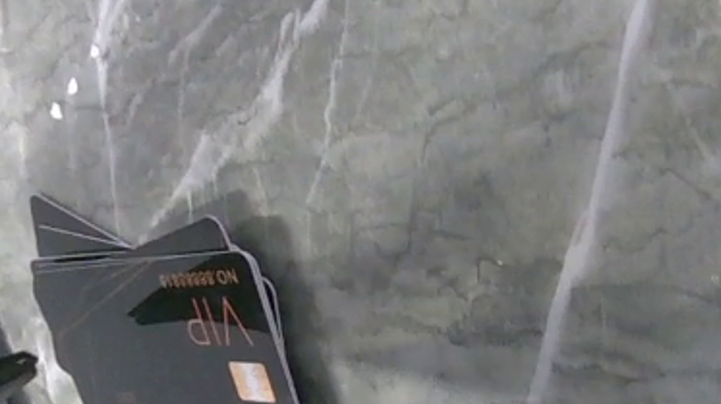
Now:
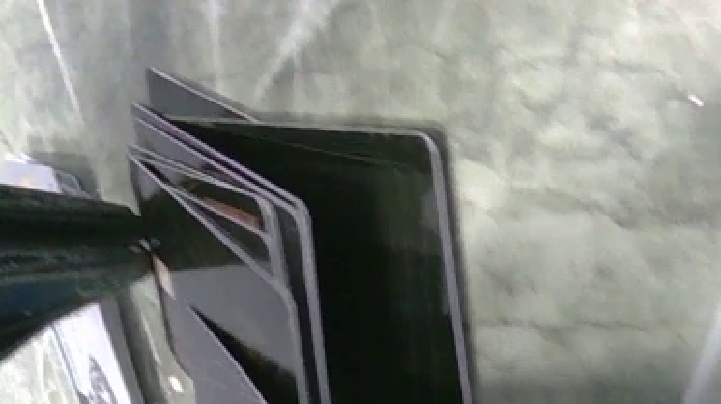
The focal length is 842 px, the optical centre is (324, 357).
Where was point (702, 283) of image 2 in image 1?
[513, 385]
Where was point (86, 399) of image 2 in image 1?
out of view
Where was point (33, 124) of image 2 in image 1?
out of view
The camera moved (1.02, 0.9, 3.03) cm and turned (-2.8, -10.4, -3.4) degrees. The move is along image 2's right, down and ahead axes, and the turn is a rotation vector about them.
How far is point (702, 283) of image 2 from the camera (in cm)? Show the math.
Match in image 1: (513, 385)
Lens distortion: small
With the camera's turn undone = (513, 385) rotated by (2.8, 10.4, 3.4) degrees = (681, 361)
Parallax in y = 361 - 283 = 78 px
Pixels from centre = 361 - 357 = 4 px
Depth = (focal length * move down - pixels from centre * move ahead) / parallax = (842 * 0.9 - 4 * 3.03) / 78 = (757.8 - 12.12) / 78 = 745.68 / 78 = 9.6 cm
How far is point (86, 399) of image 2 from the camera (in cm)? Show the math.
Match in image 1: out of view, so can't triangulate
Depth ~ 30.5 cm
